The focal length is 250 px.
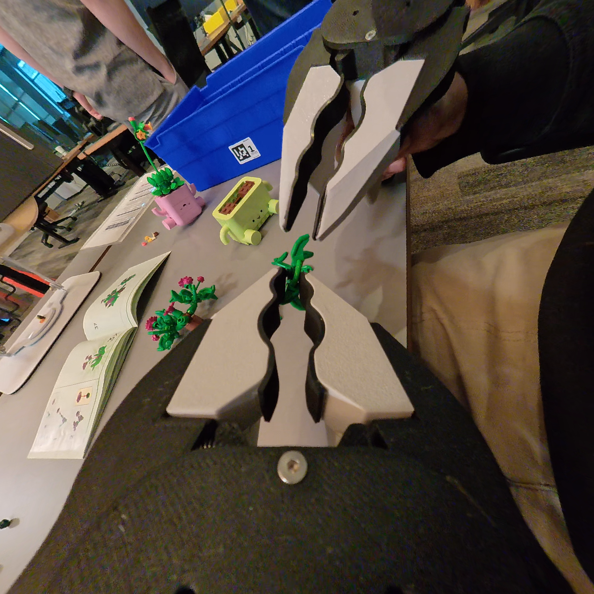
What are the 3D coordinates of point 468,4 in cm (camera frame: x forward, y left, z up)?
(172.5, -118.7, 202.7)

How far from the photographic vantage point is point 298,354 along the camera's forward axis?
0.188 metres

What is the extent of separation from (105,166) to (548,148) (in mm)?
6392

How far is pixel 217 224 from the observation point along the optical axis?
0.361 m

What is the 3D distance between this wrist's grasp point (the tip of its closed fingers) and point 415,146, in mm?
144

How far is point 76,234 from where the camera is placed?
12.363ft

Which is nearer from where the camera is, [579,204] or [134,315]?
[134,315]

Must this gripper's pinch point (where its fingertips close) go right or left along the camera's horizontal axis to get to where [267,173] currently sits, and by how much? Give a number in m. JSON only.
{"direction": "left", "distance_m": 0.045}

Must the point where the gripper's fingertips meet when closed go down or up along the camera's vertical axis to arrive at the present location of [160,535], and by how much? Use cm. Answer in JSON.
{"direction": "down", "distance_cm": 5.4}

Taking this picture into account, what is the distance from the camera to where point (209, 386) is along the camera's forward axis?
70mm

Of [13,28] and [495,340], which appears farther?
[13,28]

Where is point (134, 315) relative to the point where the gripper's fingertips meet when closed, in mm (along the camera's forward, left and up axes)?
(156, 202, -37)

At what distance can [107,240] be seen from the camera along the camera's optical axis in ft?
1.820

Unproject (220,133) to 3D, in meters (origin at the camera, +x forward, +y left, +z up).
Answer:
(0.354, 0.109, 0.232)

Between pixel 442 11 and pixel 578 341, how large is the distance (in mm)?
170

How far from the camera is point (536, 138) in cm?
19.4

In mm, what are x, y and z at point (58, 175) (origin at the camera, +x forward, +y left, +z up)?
(3379, 3241, 1647)

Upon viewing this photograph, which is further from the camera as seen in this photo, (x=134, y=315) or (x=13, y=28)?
(x=13, y=28)

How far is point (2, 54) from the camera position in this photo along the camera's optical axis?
431.8 centimetres

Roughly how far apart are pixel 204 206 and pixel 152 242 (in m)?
0.117

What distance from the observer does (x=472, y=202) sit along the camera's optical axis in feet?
3.224

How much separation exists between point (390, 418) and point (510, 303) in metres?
0.177

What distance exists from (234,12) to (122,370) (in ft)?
14.559

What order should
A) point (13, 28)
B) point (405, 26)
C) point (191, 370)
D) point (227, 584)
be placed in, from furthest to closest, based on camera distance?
1. point (13, 28)
2. point (405, 26)
3. point (191, 370)
4. point (227, 584)

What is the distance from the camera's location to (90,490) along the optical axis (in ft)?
0.163

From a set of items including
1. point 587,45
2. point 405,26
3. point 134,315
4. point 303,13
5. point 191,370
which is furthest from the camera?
point 303,13

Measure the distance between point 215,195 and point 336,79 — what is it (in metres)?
0.323
